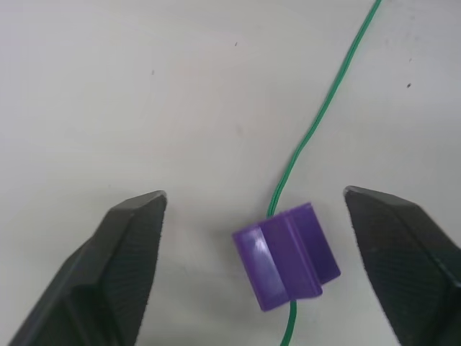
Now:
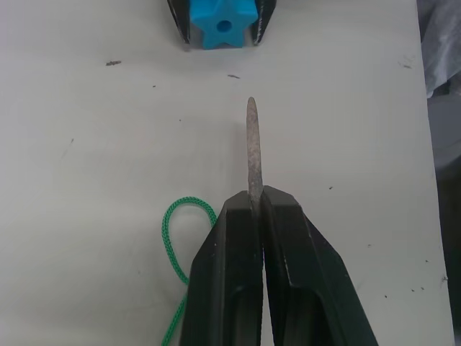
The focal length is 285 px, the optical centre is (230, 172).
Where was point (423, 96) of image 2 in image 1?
out of view
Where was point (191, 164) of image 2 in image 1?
out of view
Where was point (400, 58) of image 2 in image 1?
out of view
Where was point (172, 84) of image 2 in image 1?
out of view
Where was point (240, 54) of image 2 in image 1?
out of view
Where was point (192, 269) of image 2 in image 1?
on the gripper
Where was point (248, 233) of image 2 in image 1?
on the gripper
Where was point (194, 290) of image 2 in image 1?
on the gripper
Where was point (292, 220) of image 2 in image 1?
on the gripper
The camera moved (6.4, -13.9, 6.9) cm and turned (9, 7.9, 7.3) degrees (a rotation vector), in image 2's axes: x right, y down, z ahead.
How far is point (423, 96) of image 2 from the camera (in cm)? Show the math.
In image 1: out of view, so can't triangulate
Estimated depth: about 15.0 cm
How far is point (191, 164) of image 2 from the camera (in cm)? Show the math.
In image 1: out of view, so can't triangulate
Estimated depth: about 12.4 cm
